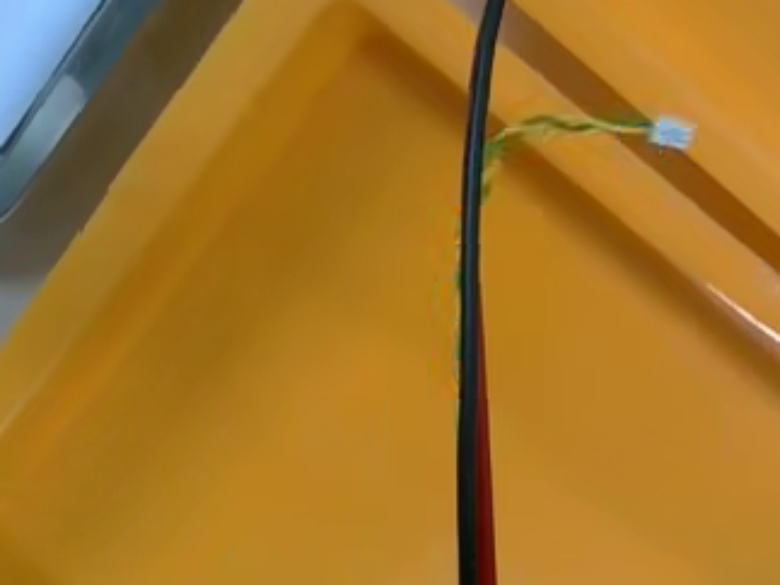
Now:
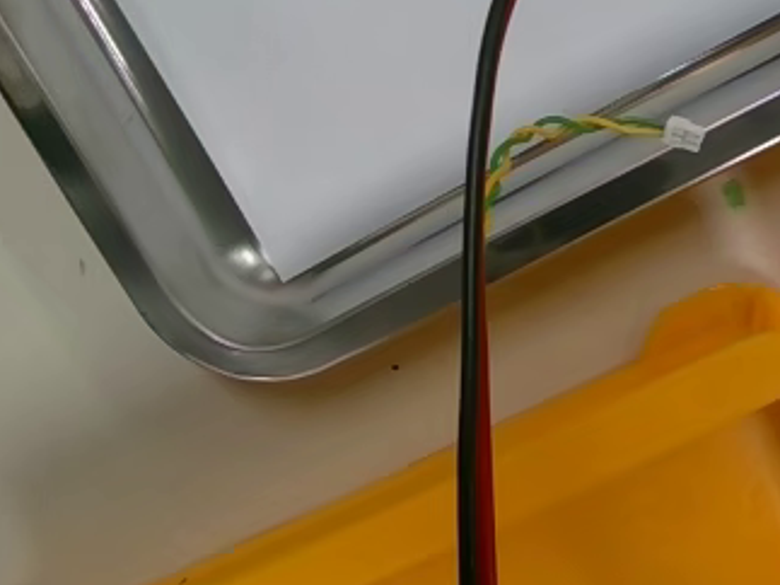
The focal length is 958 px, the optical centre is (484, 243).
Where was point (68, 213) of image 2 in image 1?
out of view
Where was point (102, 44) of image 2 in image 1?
out of view
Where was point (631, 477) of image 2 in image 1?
[347, 207]
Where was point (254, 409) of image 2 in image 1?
[20, 291]
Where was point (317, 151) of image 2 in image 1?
out of view
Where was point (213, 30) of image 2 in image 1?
out of view
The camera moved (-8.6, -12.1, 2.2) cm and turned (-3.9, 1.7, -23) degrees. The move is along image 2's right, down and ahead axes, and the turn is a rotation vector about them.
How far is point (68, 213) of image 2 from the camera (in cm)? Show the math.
Same point in image 1: out of view, so can't triangulate
Estimated depth ≈ 28.6 cm
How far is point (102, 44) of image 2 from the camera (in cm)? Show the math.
Same point in image 1: out of view, so can't triangulate
Estimated depth ≈ 26.6 cm
